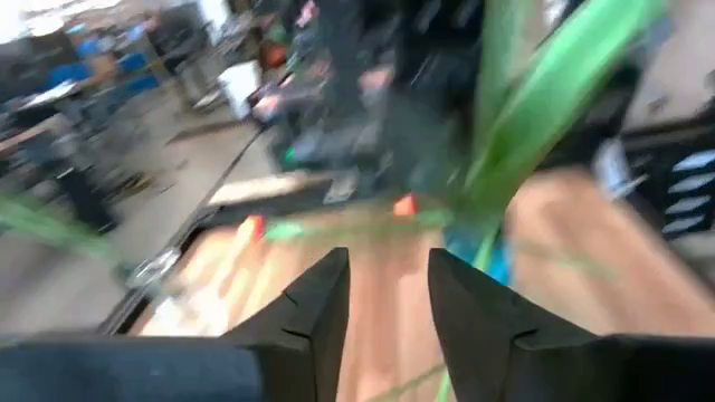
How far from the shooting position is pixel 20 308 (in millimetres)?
2414

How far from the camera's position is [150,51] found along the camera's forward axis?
195.06 inches

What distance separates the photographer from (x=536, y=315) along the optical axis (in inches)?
2.61

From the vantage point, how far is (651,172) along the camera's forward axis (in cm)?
59.6

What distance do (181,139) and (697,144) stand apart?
5388mm

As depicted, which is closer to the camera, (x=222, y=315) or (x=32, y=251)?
(x=222, y=315)

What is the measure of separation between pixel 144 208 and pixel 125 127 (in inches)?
93.31

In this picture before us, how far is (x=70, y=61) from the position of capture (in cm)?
416.0

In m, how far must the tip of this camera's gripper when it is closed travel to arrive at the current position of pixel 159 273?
0.39

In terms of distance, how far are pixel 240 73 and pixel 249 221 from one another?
4760 millimetres

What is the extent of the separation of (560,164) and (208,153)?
13.675 feet

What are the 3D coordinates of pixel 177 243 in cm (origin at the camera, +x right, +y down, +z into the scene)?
(-35.6, 7.7, 70.3)

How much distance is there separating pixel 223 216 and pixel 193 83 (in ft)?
17.87

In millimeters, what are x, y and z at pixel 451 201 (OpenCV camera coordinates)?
(36, -1, 143)

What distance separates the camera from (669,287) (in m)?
0.38

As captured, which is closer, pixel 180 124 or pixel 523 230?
pixel 523 230

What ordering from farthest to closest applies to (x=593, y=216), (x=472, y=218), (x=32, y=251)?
(x=32, y=251)
(x=593, y=216)
(x=472, y=218)

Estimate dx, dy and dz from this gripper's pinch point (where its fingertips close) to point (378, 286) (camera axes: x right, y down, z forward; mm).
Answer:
(15, 92, 384)

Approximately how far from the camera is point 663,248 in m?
0.43

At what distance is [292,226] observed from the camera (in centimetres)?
68.0

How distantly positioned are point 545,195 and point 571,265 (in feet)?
0.53

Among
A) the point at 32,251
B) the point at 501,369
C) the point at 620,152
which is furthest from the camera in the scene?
the point at 32,251

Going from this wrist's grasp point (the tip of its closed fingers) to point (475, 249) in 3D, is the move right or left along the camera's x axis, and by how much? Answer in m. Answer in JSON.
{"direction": "right", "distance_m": 0.032}

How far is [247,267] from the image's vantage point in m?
0.61

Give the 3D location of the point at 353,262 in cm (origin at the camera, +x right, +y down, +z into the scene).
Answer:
(-1.0, 8.9, 55.0)

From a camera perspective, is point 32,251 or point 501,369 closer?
point 501,369

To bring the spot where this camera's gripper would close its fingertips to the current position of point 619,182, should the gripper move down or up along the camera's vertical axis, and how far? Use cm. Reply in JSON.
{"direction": "up", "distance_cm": 5.1}
